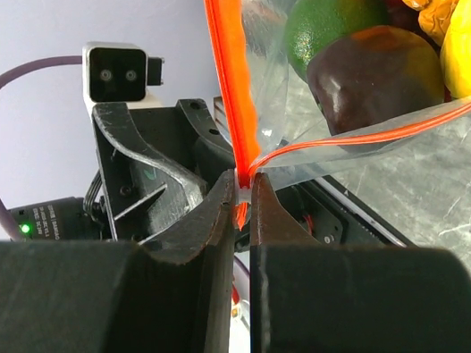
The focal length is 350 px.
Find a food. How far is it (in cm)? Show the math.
Position in the image: (377, 75)
Edges: (360, 31), (388, 119)
Size in the image = √((388 - 360)² + (119 - 31)²) = 92 px
Actual size ≈ 5.2 cm
Depth = focal length × actual size / size in the image = 350 × 5.2 / 92 = 19.8 cm
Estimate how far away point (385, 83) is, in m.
0.183
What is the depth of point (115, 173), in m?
0.215
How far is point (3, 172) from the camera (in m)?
0.599
